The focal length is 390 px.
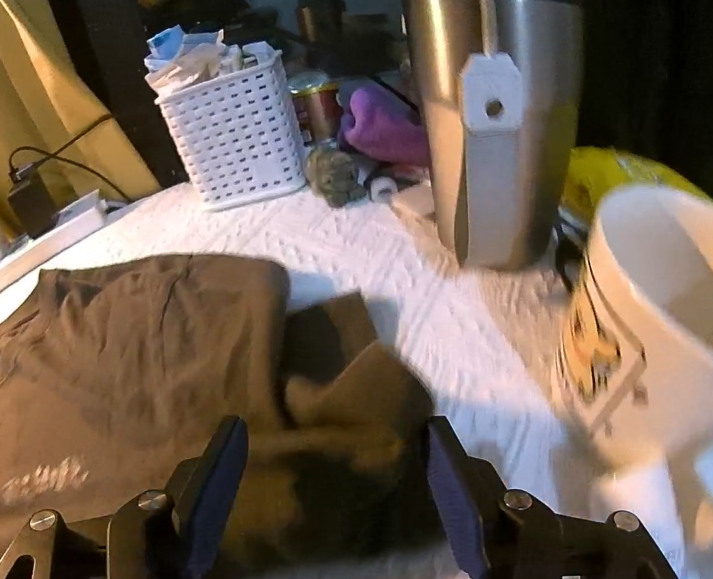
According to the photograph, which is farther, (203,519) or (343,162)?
(343,162)

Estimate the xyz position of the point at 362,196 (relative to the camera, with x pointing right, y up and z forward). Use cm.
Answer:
(0.5, 7.4, 30.2)

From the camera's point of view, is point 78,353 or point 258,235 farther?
point 258,235

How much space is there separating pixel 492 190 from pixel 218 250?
21.1 centimetres

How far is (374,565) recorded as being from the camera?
120 millimetres

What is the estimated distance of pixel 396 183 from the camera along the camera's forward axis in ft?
0.967

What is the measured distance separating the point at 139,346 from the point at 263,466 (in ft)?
0.444

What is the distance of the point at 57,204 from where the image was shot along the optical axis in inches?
14.31

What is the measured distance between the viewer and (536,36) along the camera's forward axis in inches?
4.59

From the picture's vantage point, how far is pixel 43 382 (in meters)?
0.202

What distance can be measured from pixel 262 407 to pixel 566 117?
0.186 m

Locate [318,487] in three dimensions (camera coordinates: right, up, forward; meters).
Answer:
(-0.011, -0.062, 0.110)

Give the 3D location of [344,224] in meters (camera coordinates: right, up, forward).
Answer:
(-0.008, 0.049, 0.288)

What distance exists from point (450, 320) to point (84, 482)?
0.723 ft

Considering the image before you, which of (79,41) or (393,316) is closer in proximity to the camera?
(393,316)

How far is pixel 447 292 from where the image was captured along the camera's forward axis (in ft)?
0.751

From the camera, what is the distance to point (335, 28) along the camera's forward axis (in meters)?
0.456

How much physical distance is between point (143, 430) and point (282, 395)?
0.261 ft

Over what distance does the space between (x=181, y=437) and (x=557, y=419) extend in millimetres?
176

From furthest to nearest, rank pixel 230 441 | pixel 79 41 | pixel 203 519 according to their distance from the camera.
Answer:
pixel 79 41
pixel 230 441
pixel 203 519

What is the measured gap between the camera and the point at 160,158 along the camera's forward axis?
0.365 m

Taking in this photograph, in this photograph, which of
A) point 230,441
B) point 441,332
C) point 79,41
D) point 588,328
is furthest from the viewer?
point 79,41

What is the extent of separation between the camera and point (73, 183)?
1.176ft
